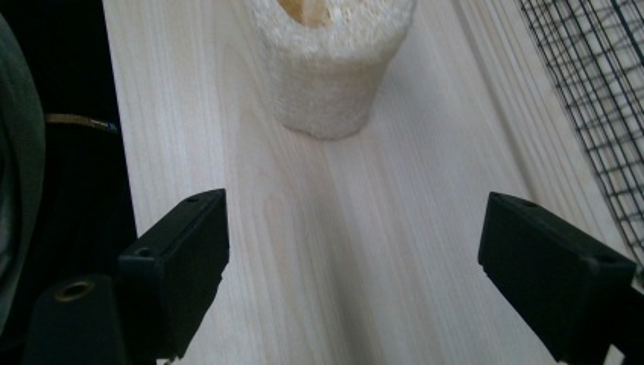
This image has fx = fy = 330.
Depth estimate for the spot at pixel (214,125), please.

~18.3 cm

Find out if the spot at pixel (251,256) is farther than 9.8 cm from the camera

yes

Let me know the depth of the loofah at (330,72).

~11.7 cm

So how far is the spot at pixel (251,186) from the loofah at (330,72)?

~8.3 cm

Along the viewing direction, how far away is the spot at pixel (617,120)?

~18.4 cm

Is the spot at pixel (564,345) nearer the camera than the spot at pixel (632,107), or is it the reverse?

the spot at pixel (564,345)

